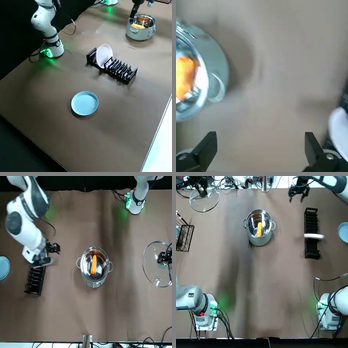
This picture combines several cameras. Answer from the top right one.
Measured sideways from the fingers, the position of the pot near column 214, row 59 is 5.6 inches left.
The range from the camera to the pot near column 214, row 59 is 15.9 inches.
